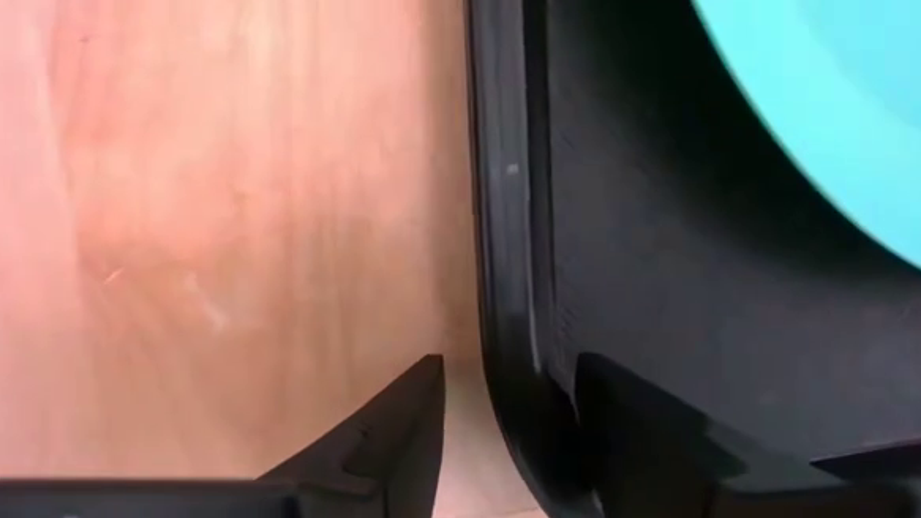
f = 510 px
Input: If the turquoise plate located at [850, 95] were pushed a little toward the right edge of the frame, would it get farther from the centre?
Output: Yes.
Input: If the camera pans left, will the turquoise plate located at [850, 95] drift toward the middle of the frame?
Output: No.
